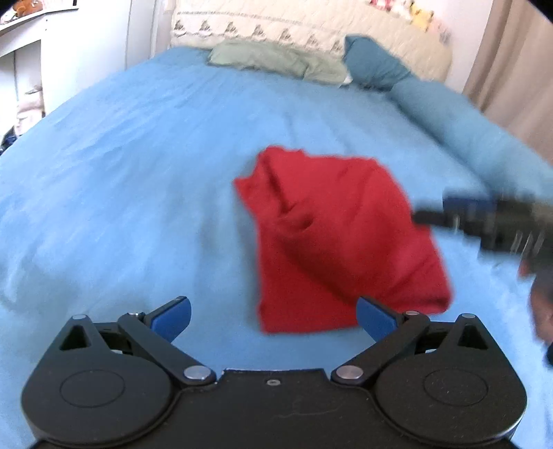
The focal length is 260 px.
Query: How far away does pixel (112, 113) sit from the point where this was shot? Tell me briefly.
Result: Pixel (112, 113) sits 15.2 in from the camera.
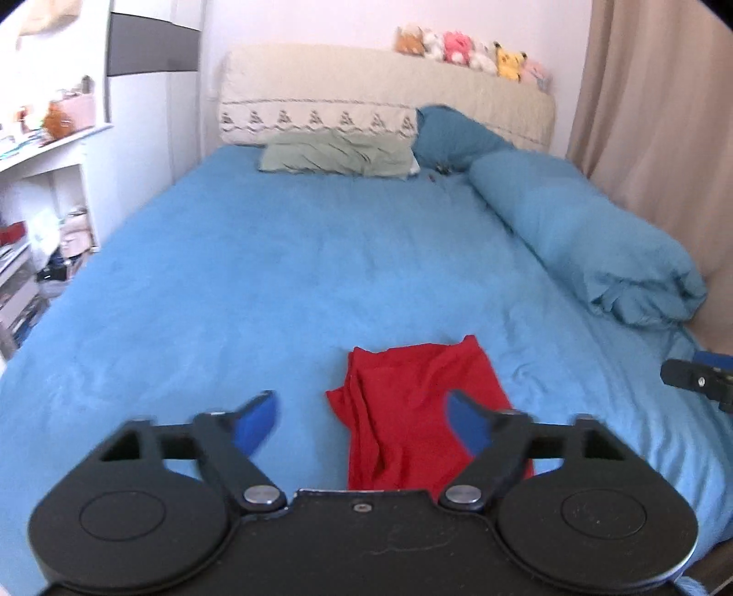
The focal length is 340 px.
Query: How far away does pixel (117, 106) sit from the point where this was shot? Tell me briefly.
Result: Pixel (117, 106) sits 30.1 in from the camera.
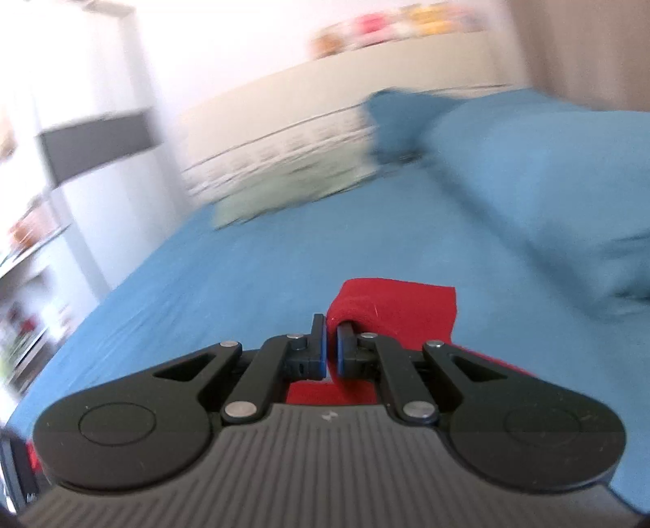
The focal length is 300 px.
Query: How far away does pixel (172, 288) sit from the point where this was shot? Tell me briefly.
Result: Pixel (172, 288) sits 29.1 in from the camera.
